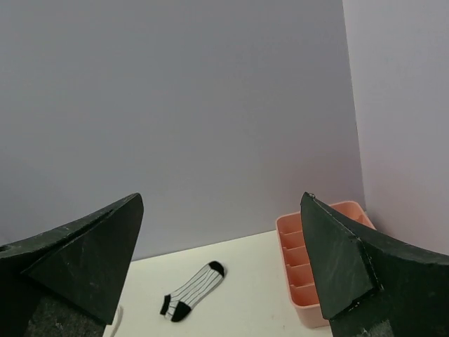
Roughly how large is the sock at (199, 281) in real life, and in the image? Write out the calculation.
Physical size ≈ 19.8 cm
Edge pixels: (165, 316), (219, 263)
Apparent size = sqrt((219 - 165)^2 + (316 - 263)^2) = 76 px
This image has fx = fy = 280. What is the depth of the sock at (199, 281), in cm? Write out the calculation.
Distance from the camera = focal length * physical size / apparent size = 280 * 19.8 / 76 = 72.9 cm
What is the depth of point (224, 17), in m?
0.623
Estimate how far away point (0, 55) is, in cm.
66.8
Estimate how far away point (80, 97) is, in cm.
70.9
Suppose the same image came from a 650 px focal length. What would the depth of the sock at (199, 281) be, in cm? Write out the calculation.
Distance from the camera = focal length * physical size / apparent size = 650 * 19.8 / 76 = 169.3 cm
